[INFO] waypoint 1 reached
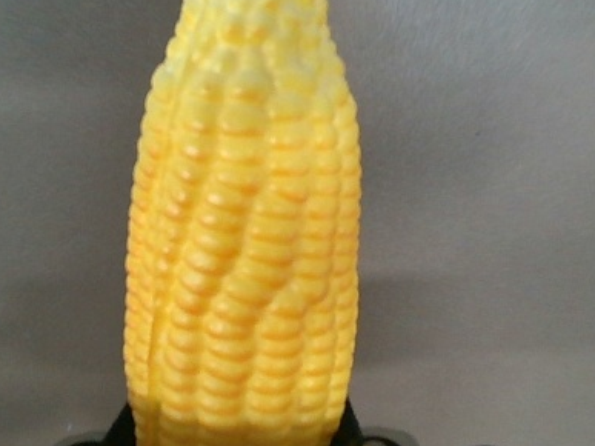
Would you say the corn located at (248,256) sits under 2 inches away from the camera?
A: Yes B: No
B
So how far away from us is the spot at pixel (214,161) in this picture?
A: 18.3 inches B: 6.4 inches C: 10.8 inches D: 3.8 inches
D
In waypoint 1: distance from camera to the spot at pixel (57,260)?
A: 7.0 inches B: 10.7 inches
A
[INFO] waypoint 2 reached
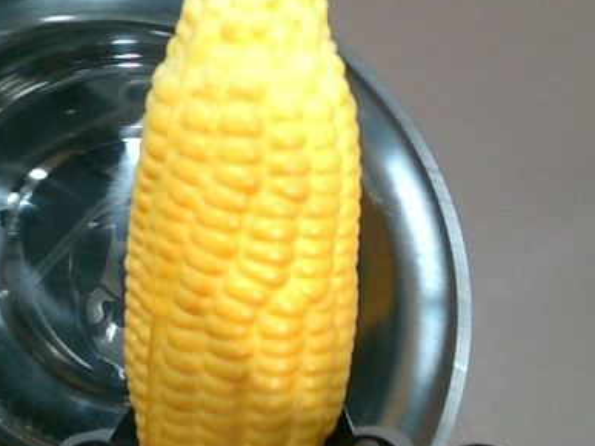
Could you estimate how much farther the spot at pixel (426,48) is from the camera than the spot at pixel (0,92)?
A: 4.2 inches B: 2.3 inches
A
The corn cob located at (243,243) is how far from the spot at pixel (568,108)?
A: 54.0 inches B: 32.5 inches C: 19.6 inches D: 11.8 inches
D
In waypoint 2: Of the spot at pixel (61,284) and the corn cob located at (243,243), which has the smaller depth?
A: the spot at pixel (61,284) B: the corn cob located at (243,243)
B
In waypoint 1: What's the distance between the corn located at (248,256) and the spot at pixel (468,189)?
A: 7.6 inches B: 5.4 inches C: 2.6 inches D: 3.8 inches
D
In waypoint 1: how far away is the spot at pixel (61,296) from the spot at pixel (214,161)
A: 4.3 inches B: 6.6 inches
A
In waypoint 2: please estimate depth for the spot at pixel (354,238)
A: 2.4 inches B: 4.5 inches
B
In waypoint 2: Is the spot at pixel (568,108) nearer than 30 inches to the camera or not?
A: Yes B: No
A
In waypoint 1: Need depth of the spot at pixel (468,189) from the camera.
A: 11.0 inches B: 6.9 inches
B
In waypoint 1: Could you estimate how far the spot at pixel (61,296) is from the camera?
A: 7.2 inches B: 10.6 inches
A
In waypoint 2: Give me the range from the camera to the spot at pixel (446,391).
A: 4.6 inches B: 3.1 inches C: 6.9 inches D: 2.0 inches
C
